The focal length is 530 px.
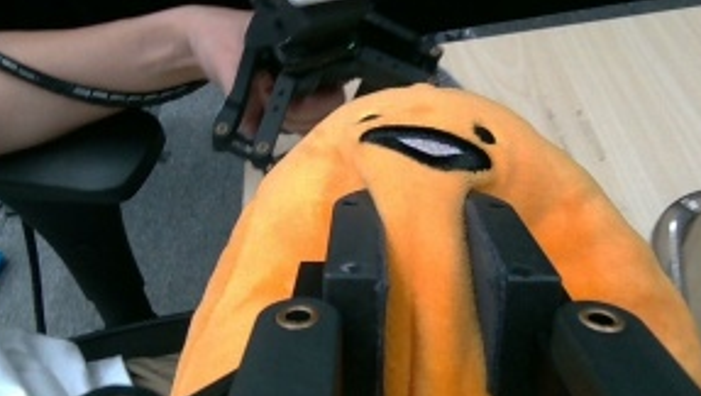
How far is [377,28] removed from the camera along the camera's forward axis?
1.022ft

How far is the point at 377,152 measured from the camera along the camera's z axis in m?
0.108

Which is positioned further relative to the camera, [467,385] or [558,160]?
[558,160]

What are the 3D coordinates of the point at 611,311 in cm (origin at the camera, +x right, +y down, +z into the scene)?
(3.4, 1.5, 6.9)

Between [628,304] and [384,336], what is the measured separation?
46mm

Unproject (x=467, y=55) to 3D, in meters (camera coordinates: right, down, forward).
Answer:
(0.113, -0.137, 0.504)

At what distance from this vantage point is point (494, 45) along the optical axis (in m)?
0.508

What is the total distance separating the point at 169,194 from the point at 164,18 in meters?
1.052

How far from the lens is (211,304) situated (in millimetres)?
95

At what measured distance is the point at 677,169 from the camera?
0.394 m

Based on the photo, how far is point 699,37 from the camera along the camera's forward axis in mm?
479

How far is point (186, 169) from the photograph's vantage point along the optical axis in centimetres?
139.8

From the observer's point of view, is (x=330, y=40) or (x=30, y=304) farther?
(x=30, y=304)

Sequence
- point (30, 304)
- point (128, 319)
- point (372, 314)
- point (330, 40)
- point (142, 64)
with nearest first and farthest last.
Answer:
point (372, 314)
point (330, 40)
point (142, 64)
point (128, 319)
point (30, 304)

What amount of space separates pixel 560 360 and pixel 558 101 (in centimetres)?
42.9

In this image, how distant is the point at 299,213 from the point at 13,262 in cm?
139.7

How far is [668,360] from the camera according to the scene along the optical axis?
0.197ft

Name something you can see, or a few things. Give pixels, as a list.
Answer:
- plush toy (435, 145)
